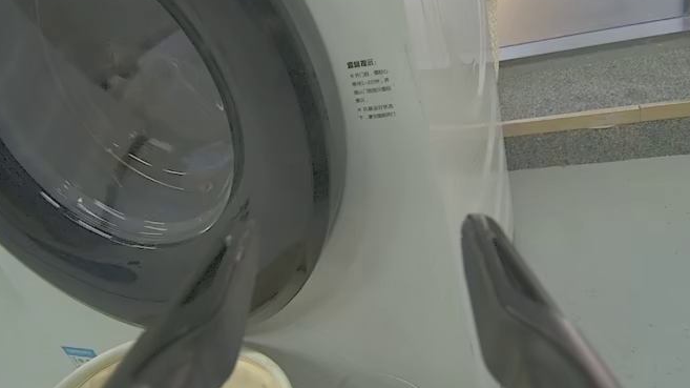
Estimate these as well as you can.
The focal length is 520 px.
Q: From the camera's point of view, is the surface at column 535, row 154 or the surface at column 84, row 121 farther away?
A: surface at column 535, row 154
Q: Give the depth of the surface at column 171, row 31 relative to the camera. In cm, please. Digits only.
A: 45.2
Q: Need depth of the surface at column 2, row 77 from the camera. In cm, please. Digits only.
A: 54.8
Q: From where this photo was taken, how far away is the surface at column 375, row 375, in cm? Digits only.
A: 58.5
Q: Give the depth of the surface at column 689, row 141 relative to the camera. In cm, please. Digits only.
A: 100.5
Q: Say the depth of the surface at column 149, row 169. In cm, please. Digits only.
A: 58.1
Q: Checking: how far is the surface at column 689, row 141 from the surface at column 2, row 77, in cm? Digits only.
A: 115.3
